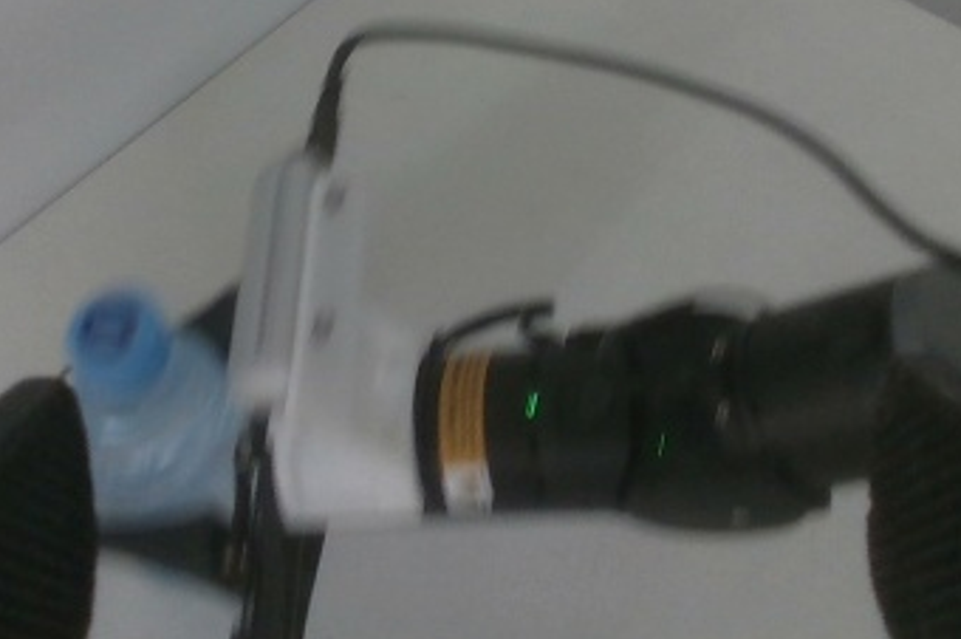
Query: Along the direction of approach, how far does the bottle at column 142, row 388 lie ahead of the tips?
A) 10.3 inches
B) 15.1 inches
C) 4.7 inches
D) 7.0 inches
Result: A
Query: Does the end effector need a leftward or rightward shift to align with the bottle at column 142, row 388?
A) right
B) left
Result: B
